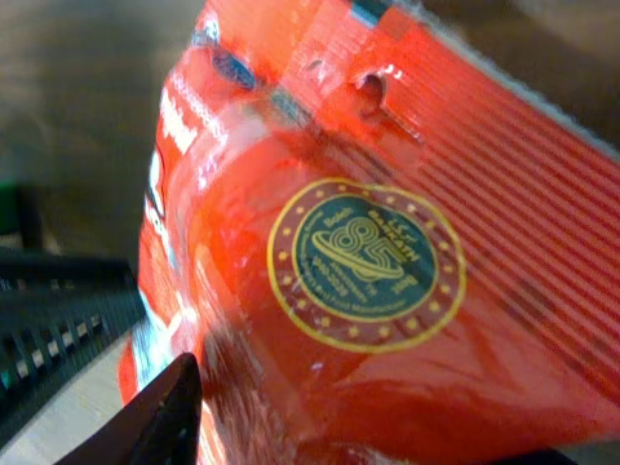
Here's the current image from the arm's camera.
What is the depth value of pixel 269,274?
7.9 centimeters
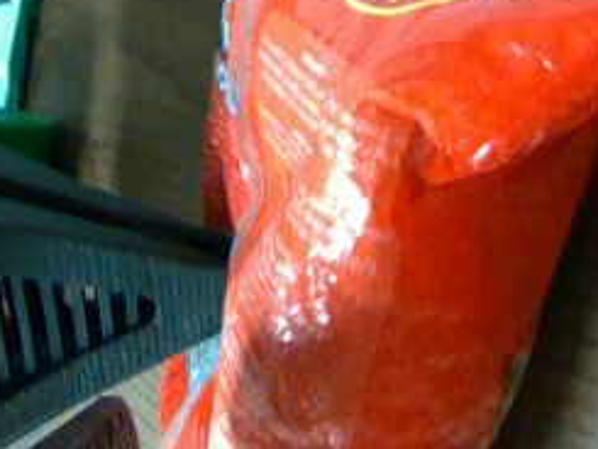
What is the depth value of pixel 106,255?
14.9 centimeters
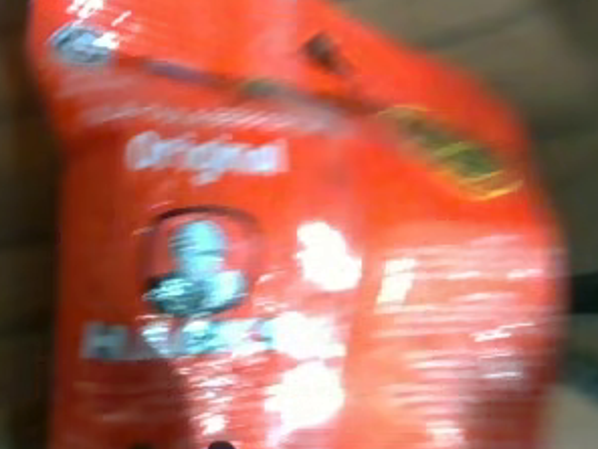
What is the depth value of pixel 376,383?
12.0 centimeters
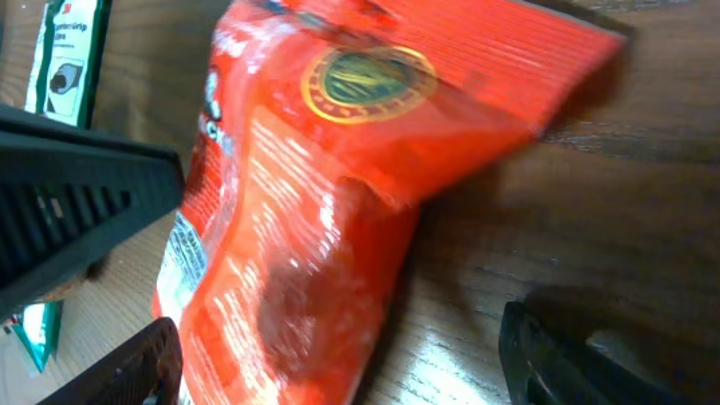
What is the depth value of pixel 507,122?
9.2 centimeters
